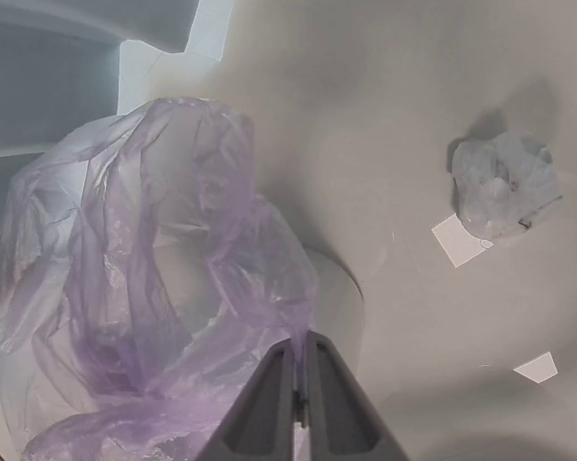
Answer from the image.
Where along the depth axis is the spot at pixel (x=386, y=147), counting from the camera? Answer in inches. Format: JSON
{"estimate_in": 10.9}
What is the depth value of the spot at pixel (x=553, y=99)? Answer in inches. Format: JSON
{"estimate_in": 7.6}
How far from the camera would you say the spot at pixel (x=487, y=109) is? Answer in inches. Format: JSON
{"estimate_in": 8.8}
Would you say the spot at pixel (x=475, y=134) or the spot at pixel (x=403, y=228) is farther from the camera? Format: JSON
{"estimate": "spot at pixel (x=403, y=228)"}
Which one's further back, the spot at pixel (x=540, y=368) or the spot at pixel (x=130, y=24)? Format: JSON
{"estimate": "spot at pixel (x=540, y=368)"}
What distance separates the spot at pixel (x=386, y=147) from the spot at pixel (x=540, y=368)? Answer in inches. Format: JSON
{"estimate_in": 14.0}
